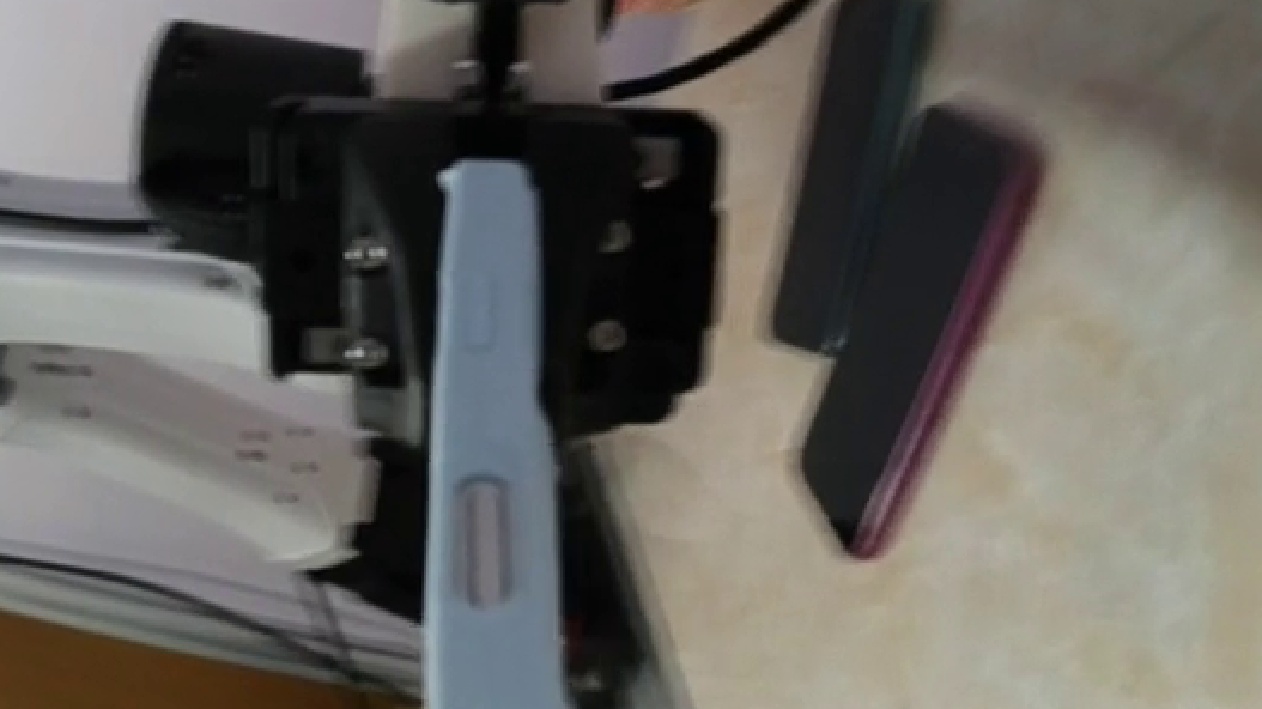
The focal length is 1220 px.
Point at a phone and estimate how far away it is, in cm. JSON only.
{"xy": [966, 185], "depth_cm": 36.5}
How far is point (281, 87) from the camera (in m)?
0.329
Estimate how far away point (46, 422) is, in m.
0.497
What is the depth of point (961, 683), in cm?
31.9
